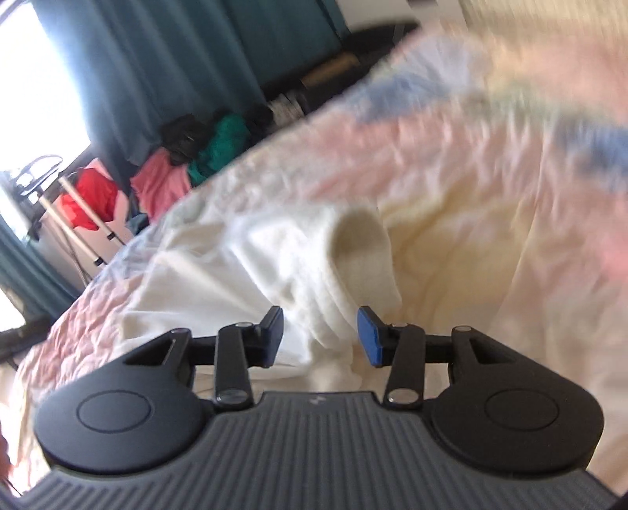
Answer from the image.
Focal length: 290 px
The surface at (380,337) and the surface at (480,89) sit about twenty-three inches from each other.
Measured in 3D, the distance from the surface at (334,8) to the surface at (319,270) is seventy-three inches.
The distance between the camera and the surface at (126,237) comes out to forty-eight inches.
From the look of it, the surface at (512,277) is nine inches from the camera.
